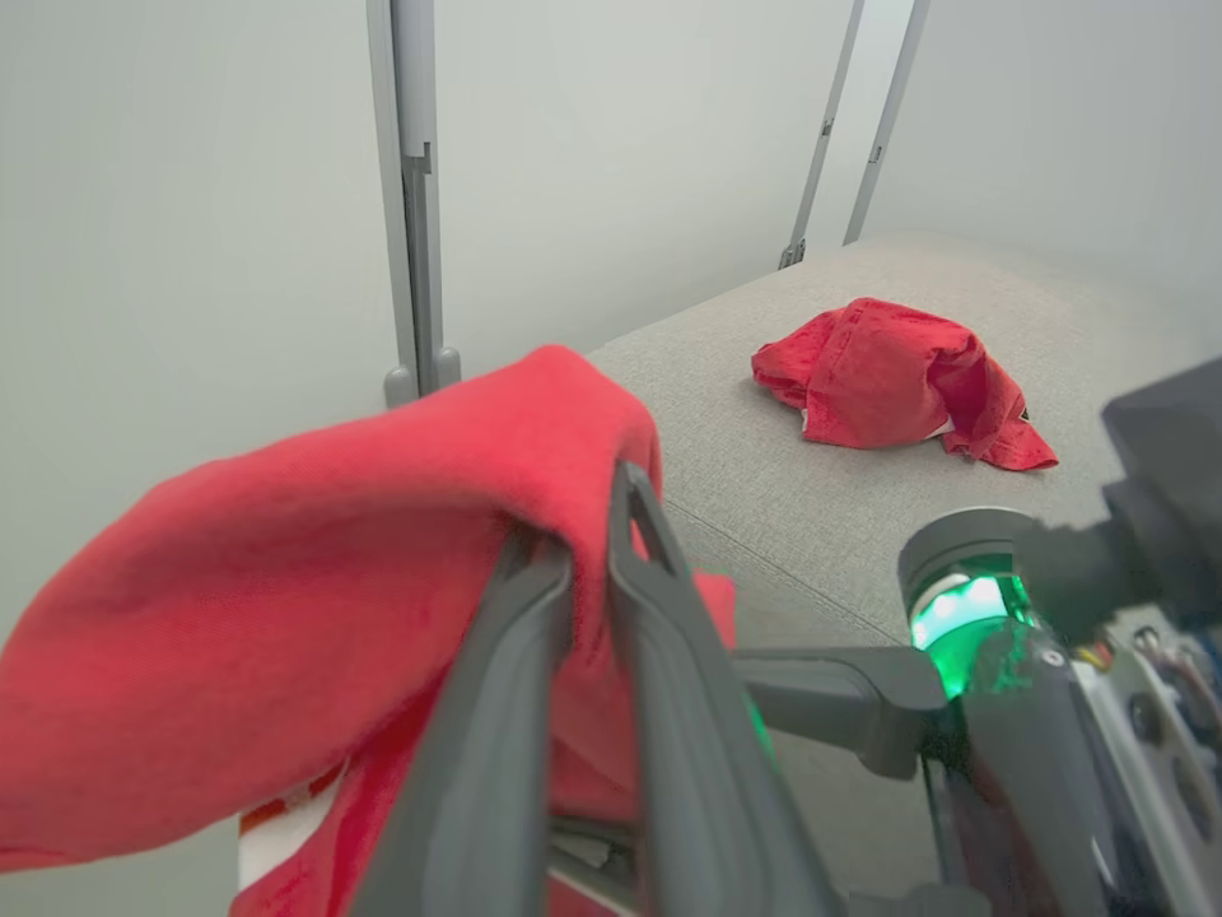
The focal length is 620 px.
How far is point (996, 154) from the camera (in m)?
1.165
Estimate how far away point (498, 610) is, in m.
0.073
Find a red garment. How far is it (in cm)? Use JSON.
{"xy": [885, 371], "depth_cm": 43.8}
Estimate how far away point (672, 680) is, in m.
0.064
